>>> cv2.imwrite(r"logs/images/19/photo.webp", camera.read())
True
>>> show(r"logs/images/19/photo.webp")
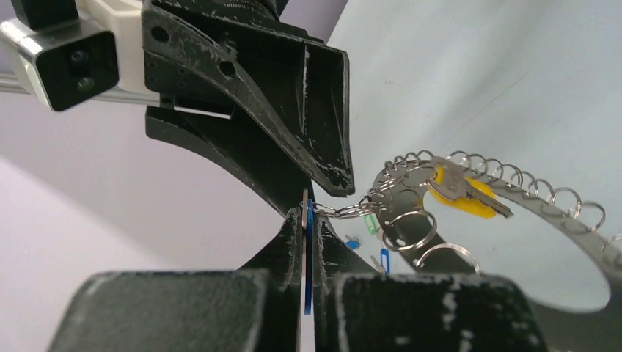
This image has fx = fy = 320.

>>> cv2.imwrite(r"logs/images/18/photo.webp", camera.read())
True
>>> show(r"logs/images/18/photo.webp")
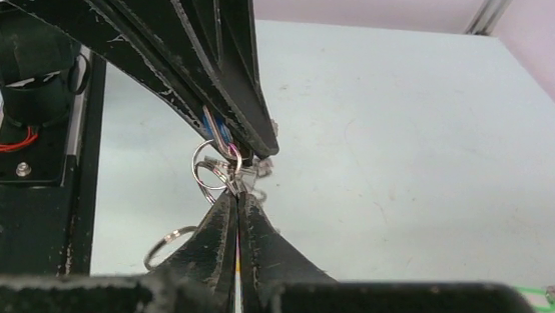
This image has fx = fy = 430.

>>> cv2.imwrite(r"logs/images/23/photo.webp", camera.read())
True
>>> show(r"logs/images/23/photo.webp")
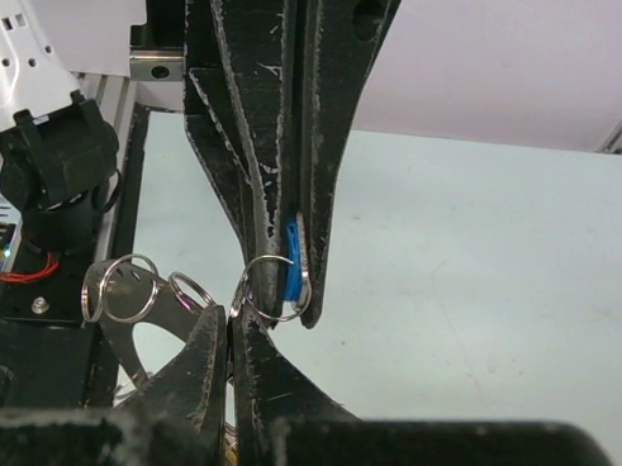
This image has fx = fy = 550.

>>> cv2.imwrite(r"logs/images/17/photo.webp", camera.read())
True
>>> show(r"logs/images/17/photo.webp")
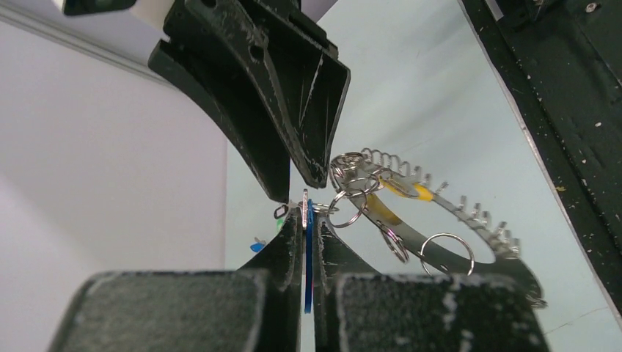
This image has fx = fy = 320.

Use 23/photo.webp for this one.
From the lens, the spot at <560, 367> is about 53 cm away.
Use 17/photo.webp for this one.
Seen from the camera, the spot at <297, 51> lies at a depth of 19 cm.
